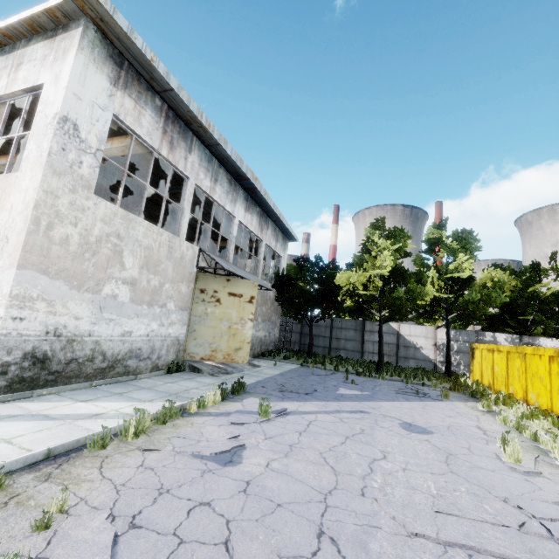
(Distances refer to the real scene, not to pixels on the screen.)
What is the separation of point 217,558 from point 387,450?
4.32 meters

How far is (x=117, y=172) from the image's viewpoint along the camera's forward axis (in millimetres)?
16375

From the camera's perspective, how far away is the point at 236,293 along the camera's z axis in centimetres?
1299

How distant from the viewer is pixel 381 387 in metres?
13.3

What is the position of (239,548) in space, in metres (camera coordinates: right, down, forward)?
(-0.39, 2.67, 2.77)

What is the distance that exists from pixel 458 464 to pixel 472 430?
322cm

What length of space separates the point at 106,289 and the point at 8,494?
19.9ft

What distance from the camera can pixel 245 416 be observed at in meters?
6.85

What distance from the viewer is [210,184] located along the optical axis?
13.2m

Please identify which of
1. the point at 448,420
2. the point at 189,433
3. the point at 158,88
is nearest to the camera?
the point at 189,433

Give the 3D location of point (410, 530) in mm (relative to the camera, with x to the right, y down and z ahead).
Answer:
(1578, 3034, 3377)

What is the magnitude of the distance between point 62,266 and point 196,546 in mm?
7240

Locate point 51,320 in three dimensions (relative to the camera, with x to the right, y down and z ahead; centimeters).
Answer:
(-580, 106, 712)

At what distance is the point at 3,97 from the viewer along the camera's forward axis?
8.30 metres

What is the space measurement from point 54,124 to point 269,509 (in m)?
9.40

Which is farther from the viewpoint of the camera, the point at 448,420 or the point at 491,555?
the point at 448,420

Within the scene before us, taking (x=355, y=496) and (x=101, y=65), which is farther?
(x=101, y=65)

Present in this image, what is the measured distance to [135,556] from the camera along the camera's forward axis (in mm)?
2629

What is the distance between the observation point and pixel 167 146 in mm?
10539

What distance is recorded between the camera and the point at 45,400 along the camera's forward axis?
21.2 feet

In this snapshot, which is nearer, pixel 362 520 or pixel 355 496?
pixel 362 520

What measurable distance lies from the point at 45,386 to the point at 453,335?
25889mm

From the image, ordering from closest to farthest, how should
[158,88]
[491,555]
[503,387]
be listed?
[491,555] < [158,88] < [503,387]
